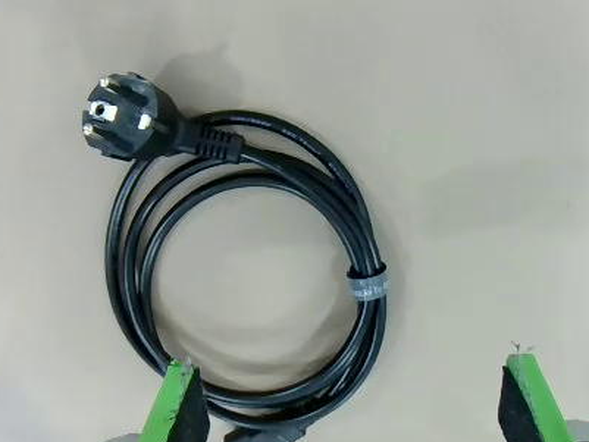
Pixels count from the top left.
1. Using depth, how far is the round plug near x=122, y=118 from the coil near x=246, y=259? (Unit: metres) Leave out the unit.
0.092
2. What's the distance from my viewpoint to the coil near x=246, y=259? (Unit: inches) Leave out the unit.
10.2
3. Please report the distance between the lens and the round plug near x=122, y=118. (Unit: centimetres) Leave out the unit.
20.7
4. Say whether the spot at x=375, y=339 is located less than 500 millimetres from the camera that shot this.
Yes.
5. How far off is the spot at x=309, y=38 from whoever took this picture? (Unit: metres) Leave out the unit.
0.228
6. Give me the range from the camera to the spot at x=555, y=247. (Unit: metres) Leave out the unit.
0.241
